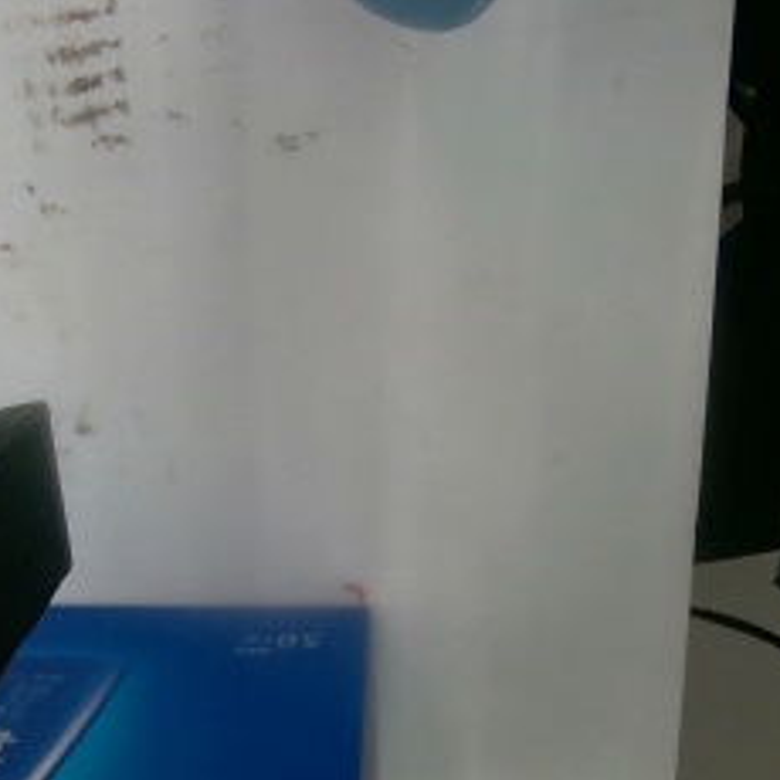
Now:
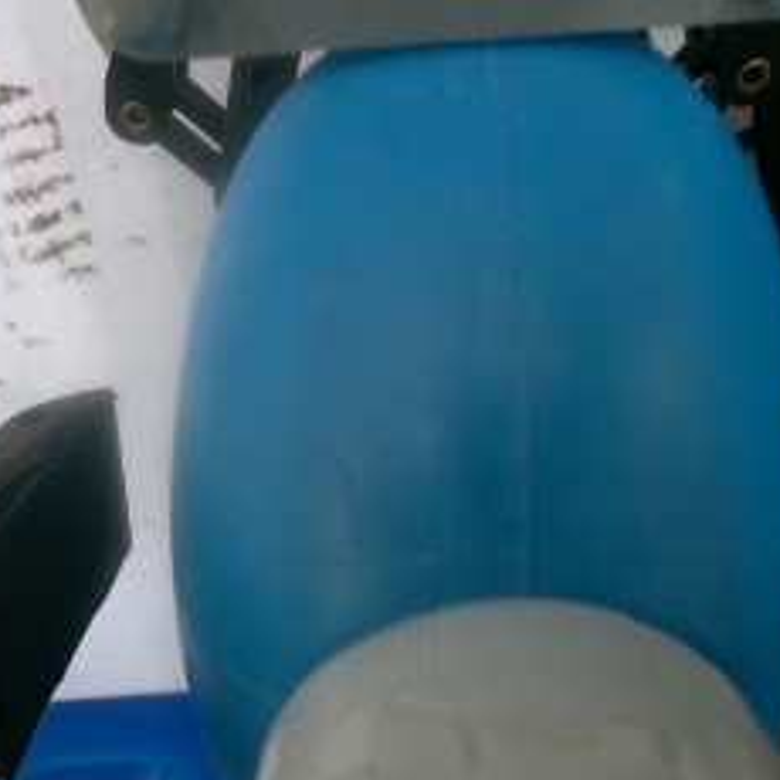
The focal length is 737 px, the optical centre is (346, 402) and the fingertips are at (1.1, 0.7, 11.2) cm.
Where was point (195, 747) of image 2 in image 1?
[165, 650]
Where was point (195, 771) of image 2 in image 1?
[158, 671]
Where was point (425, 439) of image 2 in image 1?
out of view
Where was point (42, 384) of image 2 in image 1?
[52, 255]
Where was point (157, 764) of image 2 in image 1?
[116, 661]
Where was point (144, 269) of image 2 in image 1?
[178, 147]
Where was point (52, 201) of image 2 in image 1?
[95, 65]
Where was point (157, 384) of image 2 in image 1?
[180, 264]
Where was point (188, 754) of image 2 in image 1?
[155, 655]
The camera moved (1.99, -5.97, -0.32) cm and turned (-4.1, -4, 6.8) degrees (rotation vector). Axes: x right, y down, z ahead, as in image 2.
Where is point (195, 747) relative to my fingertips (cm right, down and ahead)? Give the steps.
In image 1: (165, 650)
Lens distortion: small
Corrected for the turn = (165, 650) rotated by (4.1, 4, -6.8) degrees = (248, 606)
Shift in y = 606 - 747 = -141 px
Pixels from centre = 606 - 402 = 204 px
Depth = (focal length * move down - pixels from centre * move ahead) / shift = (737 * (-5.97) - 204 * (-0.32)) / (-141) = (-4399.89 - (-65.28)) / (-141) = -4334.61 / (-141) = 30.7 cm
Right of the camera ≈ -6.4 cm
Down from the camera ≈ 14.5 cm
From the fingertips = (right, down, depth) - fingertips = (-6.4, 14.5, 30.7) - (1.1, 0.7, 11.2) = (-7.5, 13.8, 19.5) cm
Between the fingers? no
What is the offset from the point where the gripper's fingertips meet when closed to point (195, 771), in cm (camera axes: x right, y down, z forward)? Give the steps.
In image 1: (158, 671)
Lens distortion: small
Corrected for the turn = (158, 671) rotated by (4.1, 4, -6.8) degrees = (244, 626)
Shift in y = 626 - 771 = -145 px
Pixels from centre = 626 - 402 = 224 px
Depth = (focal length * move down - pixels from centre * move ahead) / shift = (737 * (-5.97) - 224 * (-0.32)) / (-145) = (-4399.89 - (-71.68)) / (-145) = -4328.21 / (-145) = 29.8 cm
Right of the camera = (x - centre x) * depth / focal length = (195 - 346) * 29.8 / 737 = -6.1 cm
Down from the camera = (y - centre y) * depth / focal length = (771 - 402) * 29.8 / 737 = 14.9 cm
From the fingertips = (right, down, depth) - fingertips = (-6.1, 14.9, 29.8) - (1.1, 0.7, 11.2) = (-7.2, 14.2, 18.6) cm
Between the fingers? no
